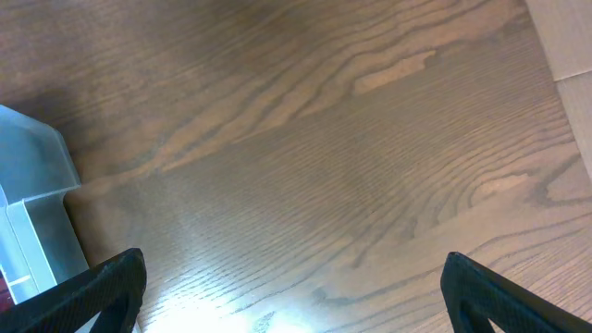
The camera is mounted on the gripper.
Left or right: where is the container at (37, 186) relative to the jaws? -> left
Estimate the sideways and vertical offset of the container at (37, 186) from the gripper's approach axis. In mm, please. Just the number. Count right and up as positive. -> (-184, -31)
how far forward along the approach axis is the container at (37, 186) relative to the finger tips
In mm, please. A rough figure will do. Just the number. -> 114
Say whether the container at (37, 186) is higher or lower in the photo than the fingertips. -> higher
